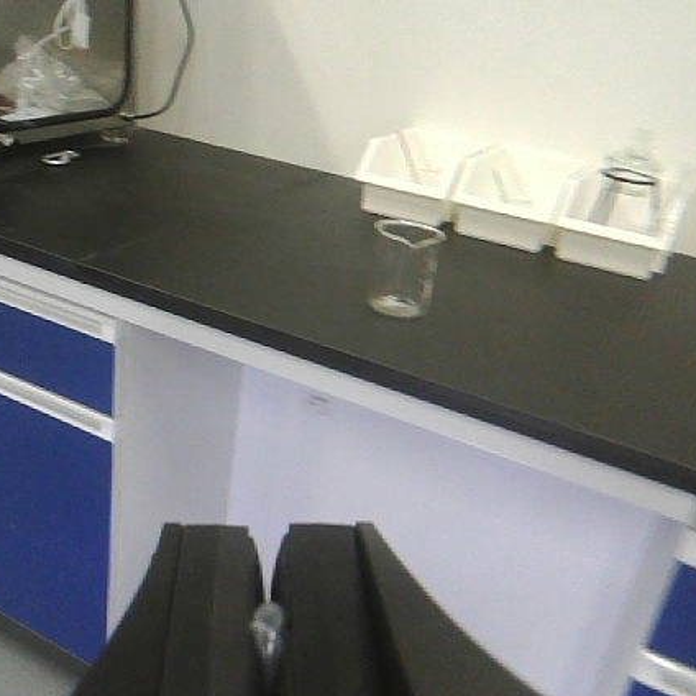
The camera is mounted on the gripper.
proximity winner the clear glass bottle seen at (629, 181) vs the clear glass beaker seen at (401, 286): the clear glass beaker
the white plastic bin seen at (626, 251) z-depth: 114 cm
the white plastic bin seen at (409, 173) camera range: 135 cm
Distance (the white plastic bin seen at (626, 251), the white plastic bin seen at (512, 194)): 26 cm
